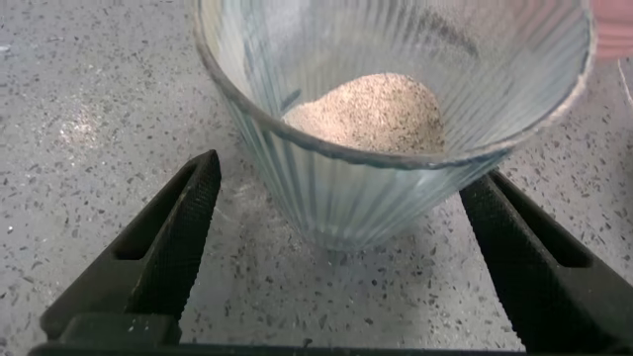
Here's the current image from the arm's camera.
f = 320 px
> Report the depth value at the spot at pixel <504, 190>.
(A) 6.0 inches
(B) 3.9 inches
(B) 3.9 inches
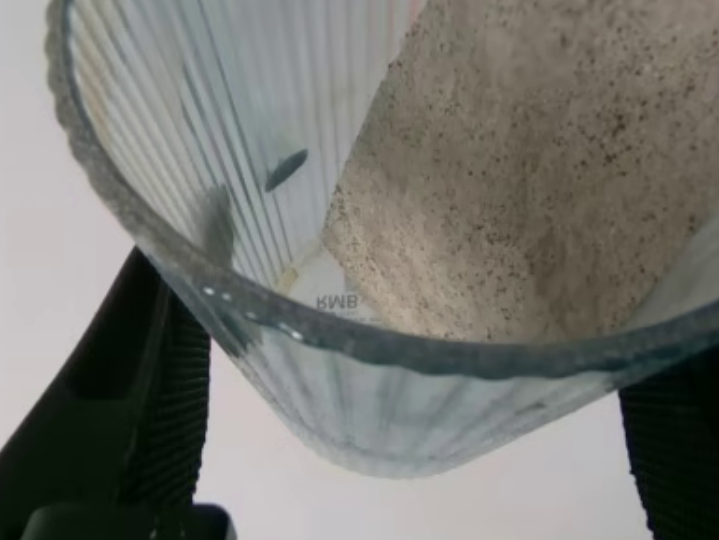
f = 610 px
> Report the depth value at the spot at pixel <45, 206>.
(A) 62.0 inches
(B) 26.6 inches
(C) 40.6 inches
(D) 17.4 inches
(D) 17.4 inches
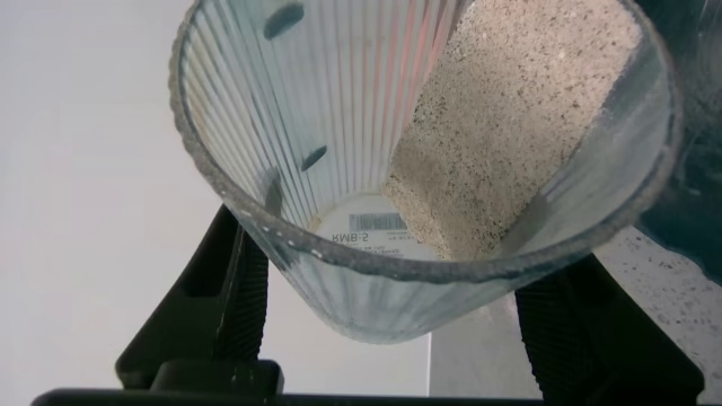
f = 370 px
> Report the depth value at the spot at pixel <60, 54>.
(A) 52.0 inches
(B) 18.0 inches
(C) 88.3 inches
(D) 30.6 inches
(B) 18.0 inches
